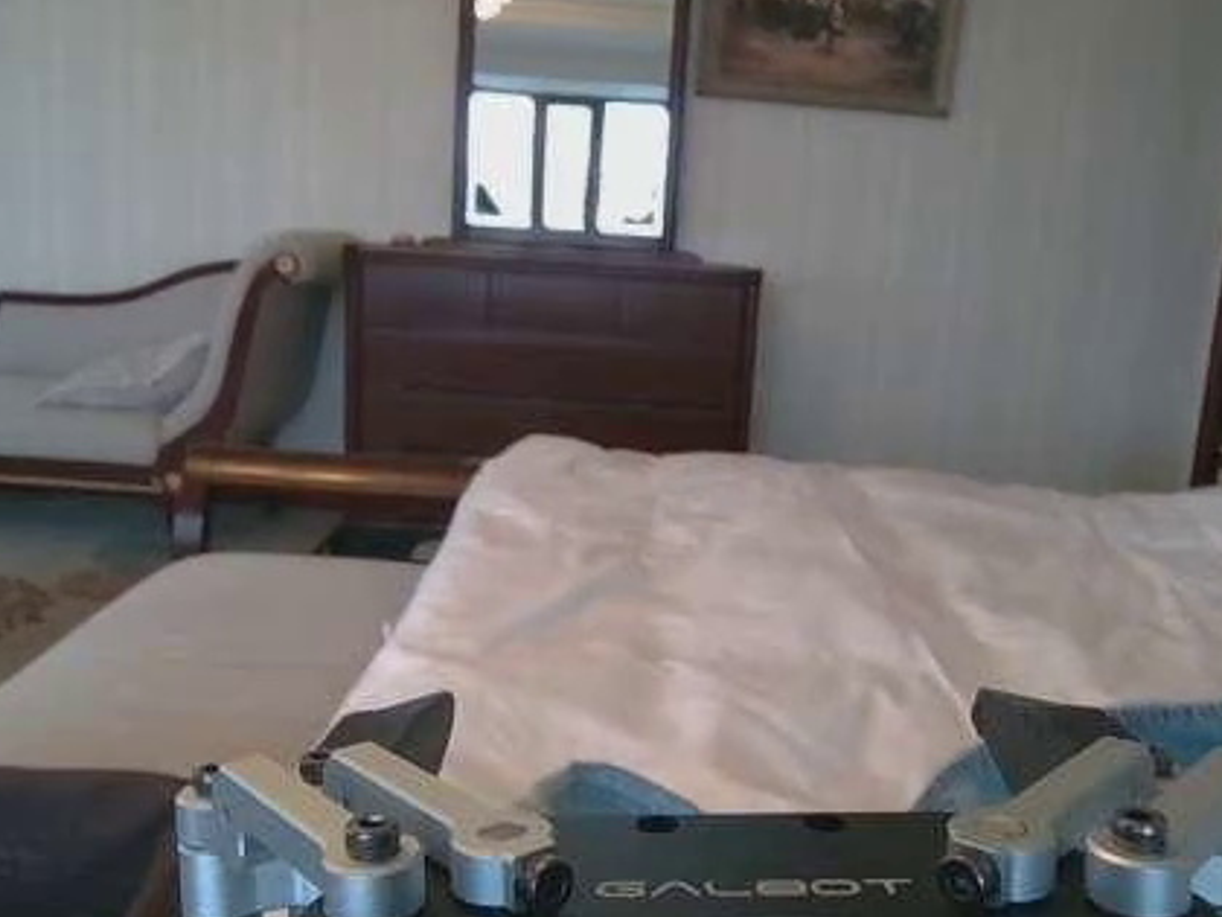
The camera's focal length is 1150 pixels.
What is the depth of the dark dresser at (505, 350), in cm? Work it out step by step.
Real size ≈ 113.4 cm
Endpoints: (348, 346), (752, 357)
Apparent size = √((752 − 348)² + (357 − 346)²) = 404 px
Distance from the camera = focal length × real size ÷ apparent size = 1150 × 113.4 ÷ 404 = 322.8 cm
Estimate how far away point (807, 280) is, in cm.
371.9
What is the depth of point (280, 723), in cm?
117.3
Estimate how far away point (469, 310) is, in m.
3.21
